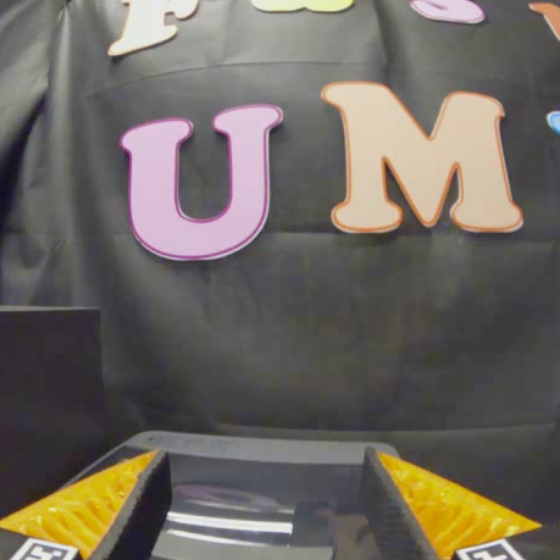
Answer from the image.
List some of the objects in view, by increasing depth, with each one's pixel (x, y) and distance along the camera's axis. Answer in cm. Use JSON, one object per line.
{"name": "beige letter M", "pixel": [464, 143], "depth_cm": 56.6}
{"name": "purple letter U", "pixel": [159, 223], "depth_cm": 66.4}

